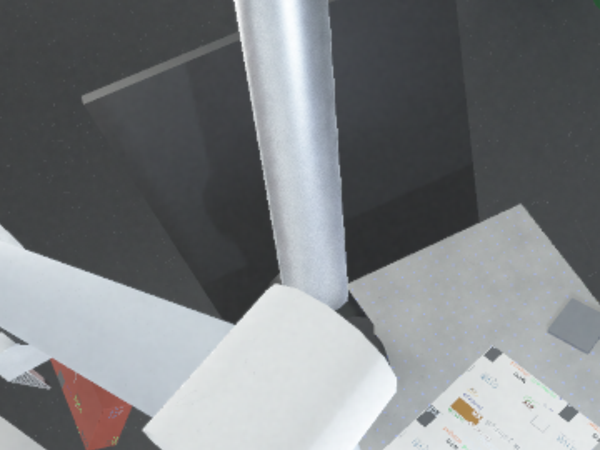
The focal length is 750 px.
depth order point [407, 449] vs point [297, 254] - farther ... point [407, 449]
farther target (point [274, 72], point [485, 415]) ... point [485, 415]
depth margin point [465, 125] over point [212, 334] (millimeters) ... 989
estimated depth of the tile at [579, 325] (millimeters) ... 1071
point [390, 449] distance to camera (millimeters) ... 1037
